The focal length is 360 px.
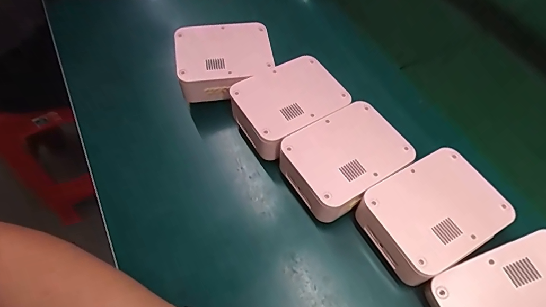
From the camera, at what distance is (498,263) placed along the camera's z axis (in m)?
0.321

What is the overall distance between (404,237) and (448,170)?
9.9 cm

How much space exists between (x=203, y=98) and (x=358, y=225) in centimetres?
26.0

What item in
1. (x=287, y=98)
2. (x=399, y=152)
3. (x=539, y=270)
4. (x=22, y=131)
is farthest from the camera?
(x=22, y=131)

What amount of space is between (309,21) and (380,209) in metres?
0.401

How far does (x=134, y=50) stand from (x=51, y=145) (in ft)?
1.714

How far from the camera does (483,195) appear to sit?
1.181 feet

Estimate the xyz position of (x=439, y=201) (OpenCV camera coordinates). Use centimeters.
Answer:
(16.5, 4.8, 35.4)

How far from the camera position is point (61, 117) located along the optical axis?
862 mm

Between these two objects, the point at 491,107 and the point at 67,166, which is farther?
the point at 67,166

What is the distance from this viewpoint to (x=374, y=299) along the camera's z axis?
36.6cm

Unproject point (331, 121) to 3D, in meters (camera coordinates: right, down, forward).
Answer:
(0.067, -0.037, 0.413)

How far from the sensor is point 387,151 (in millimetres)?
390

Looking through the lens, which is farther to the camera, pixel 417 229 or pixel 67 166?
pixel 67 166

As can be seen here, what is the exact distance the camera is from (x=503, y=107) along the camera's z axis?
1.606 feet

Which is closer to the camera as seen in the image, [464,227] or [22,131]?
[464,227]

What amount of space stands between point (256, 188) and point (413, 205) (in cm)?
17.9

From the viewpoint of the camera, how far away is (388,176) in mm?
374

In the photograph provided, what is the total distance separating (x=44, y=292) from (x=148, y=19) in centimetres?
69.9

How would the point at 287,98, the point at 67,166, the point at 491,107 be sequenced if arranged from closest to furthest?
1. the point at 287,98
2. the point at 491,107
3. the point at 67,166

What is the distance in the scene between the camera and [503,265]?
12.57 inches

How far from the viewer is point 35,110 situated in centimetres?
83.2

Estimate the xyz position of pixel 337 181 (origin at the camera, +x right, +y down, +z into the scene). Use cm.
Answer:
(6.7, 2.9, 37.0)
